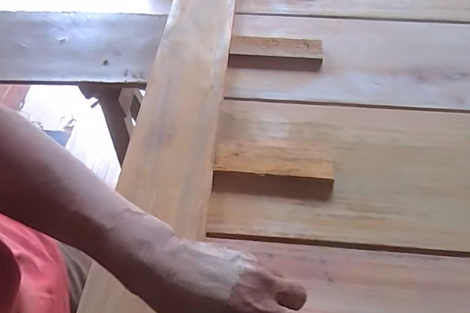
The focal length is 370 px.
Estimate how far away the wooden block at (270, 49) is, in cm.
61.8
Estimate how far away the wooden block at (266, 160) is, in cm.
48.0
